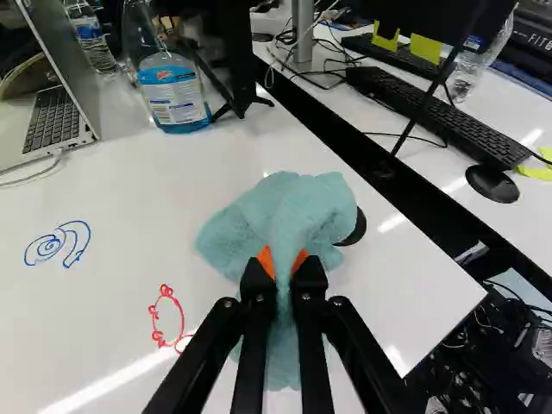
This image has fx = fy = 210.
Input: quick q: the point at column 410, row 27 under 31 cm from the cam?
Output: Nope.
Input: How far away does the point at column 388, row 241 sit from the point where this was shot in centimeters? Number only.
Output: 29.4
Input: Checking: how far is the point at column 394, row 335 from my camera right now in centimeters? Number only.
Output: 22.7
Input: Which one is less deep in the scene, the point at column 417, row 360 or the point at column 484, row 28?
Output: point at column 417, row 360
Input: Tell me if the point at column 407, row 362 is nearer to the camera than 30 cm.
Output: Yep.
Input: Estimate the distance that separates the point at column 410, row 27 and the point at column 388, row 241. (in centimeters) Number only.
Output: 43.9
